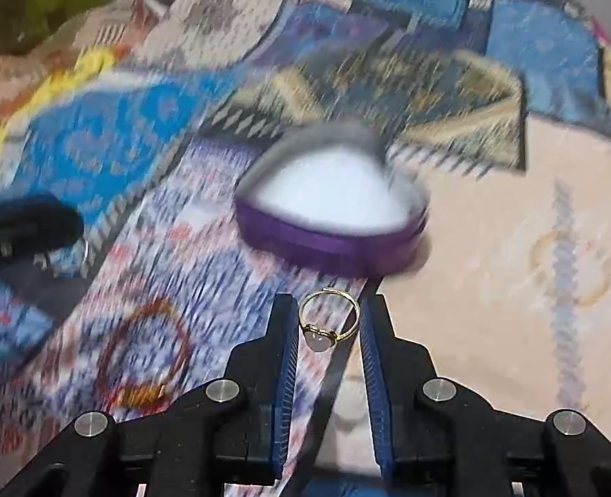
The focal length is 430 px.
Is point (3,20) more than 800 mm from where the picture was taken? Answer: yes
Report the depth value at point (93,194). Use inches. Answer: approximately 11.1 in
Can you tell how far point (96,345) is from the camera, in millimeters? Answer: approximately 211 mm
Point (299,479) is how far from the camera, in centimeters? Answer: approximately 14.5 cm
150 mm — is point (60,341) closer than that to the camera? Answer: no
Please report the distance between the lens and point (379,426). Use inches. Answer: approximately 3.1 in
